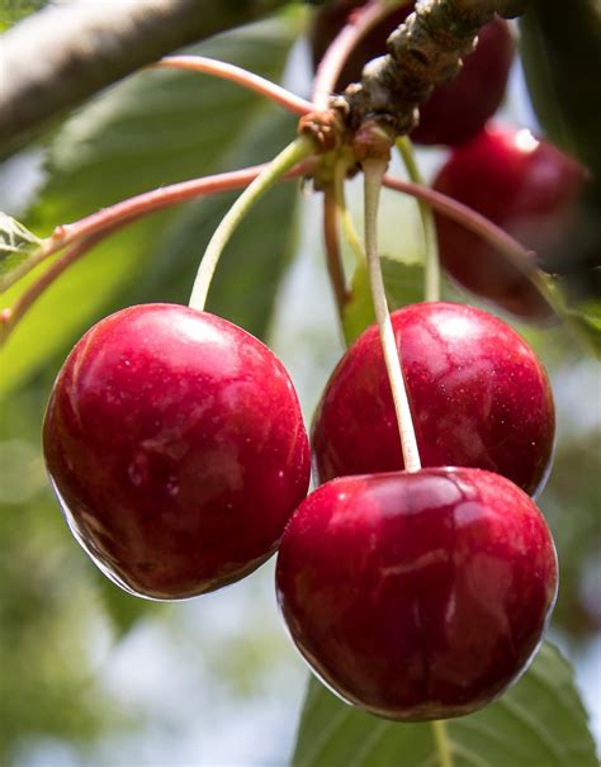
Tell me the distance between the camera and the cherry stem at x=383, y=316. Reply in plain English. -> I'd estimate 0.170 m.
To pick up the cherry at x=175, y=449, how wide is it across? Reply in plain English. -> About 0.024 m across.
how long is the cherry stem at x=383, y=316
Reply in plain English. -> It's 0.027 m long.
How far would I have to move to get from the cherry stem at x=383, y=316 to the sunlit leaf at x=469, y=738 in a straight line? Reply in plain English. -> I'd say 0.066 m.
How far back from the lens is the sunlit leaf at x=469, y=738? Reply in plain English. -> It's 0.216 m away.
How far off is the cherry at x=175, y=449 from whoever took this picture? Reply in plain English. -> Close to 0.159 m.
